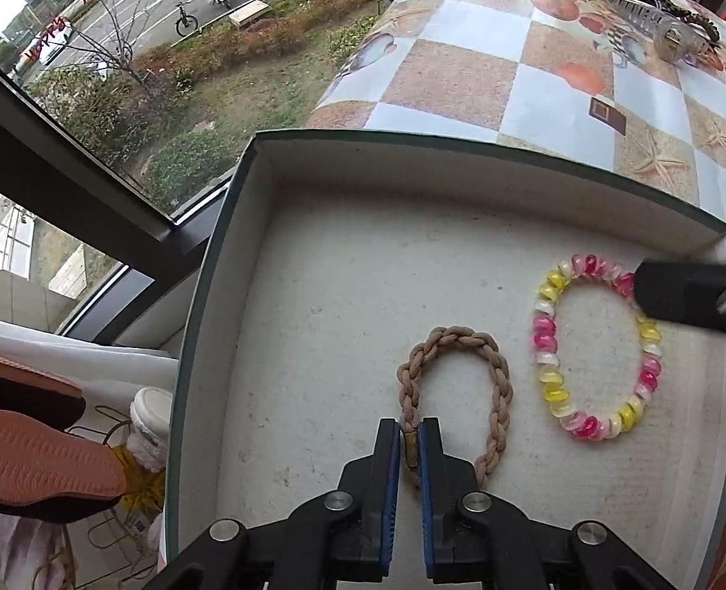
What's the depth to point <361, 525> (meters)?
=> Roughly 0.07 m.
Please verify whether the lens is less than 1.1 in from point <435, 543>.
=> No
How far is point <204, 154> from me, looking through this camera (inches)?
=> Estimated at 54 in.
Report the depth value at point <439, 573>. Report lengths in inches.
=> 2 in from the camera.
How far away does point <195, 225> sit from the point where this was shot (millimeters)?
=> Point <195, 225> sits about 649 mm away.
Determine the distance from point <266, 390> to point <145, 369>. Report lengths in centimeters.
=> I get 62 cm.
